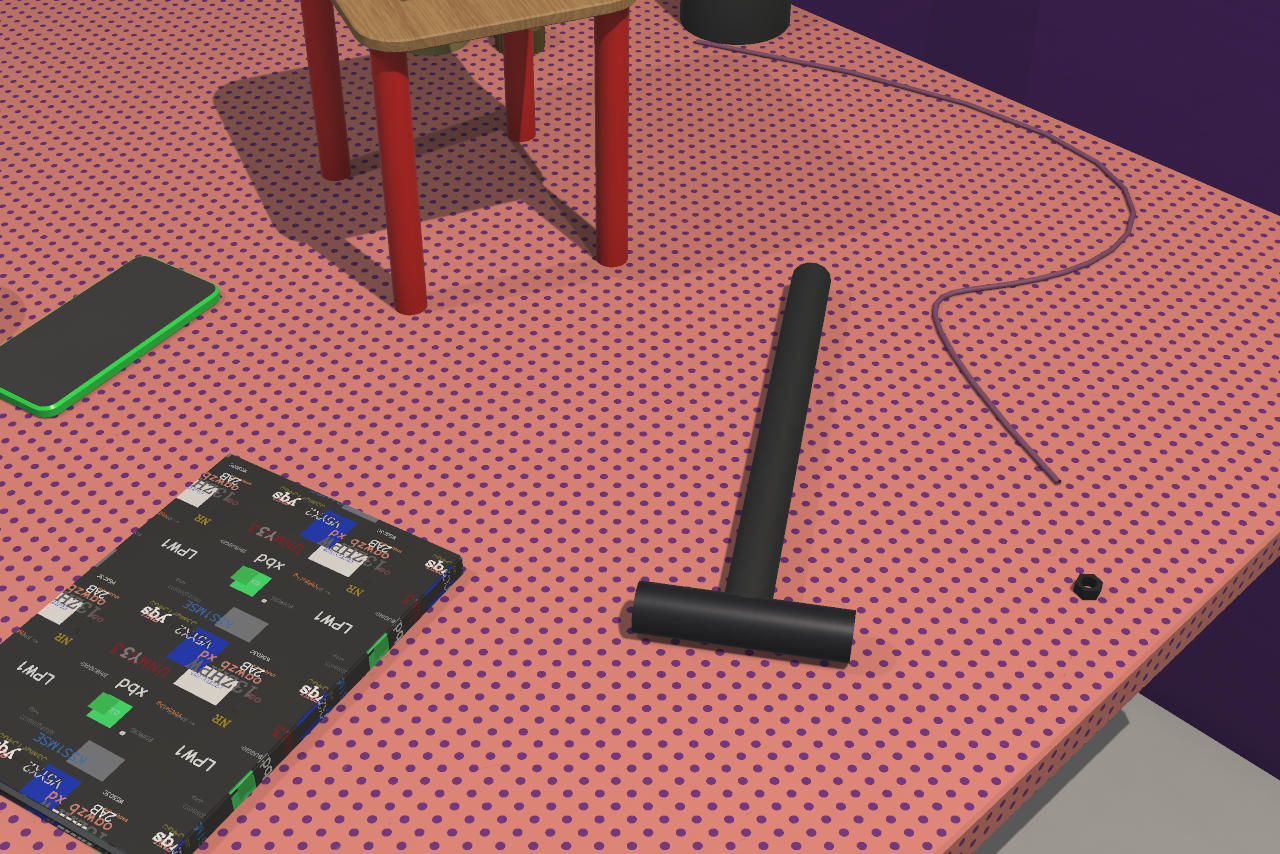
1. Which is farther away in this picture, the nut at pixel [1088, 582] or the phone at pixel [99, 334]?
The phone
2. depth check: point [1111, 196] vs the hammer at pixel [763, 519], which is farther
Point [1111, 196]
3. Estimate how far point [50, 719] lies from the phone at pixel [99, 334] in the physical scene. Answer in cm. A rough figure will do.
31 centimeters
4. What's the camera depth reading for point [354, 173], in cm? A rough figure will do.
125 centimeters
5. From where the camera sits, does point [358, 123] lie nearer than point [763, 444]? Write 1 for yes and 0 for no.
0
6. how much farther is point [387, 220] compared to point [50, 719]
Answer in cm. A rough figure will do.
23 centimeters
